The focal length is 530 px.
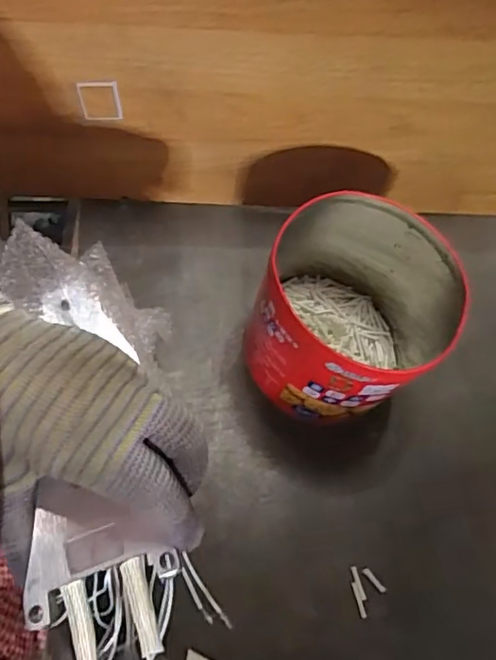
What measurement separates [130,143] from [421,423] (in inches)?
15.28

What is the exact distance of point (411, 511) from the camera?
1.640 feet

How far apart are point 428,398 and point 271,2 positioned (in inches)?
15.23

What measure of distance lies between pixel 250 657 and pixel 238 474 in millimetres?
132

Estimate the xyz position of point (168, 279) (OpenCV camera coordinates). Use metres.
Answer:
(-0.087, -0.060, 0.560)

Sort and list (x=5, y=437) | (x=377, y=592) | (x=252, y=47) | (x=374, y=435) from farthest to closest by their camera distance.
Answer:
1. (x=374, y=435)
2. (x=377, y=592)
3. (x=252, y=47)
4. (x=5, y=437)

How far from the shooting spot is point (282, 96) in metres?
0.45

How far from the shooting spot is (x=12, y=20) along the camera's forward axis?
1.176 feet

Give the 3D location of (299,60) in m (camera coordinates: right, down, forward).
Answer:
(0.041, -0.224, 0.418)

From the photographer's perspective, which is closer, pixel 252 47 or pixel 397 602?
pixel 252 47

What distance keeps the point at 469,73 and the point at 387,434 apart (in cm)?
32.7

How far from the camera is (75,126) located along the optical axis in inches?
18.45

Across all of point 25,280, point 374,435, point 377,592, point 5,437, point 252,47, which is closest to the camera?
point 5,437

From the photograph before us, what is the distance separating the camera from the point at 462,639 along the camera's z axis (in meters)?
0.47

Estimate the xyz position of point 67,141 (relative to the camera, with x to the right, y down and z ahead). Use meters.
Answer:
(-0.177, -0.187, 0.486)

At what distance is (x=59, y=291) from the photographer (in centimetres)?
35.5

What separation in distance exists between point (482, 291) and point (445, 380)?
0.380 ft

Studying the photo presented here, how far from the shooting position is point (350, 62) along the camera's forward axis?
16.72 inches

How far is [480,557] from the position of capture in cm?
49.6

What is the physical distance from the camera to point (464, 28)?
40.4 cm

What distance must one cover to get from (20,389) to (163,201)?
401 mm

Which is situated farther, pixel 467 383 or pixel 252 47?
pixel 467 383

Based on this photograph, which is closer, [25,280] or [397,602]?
[25,280]
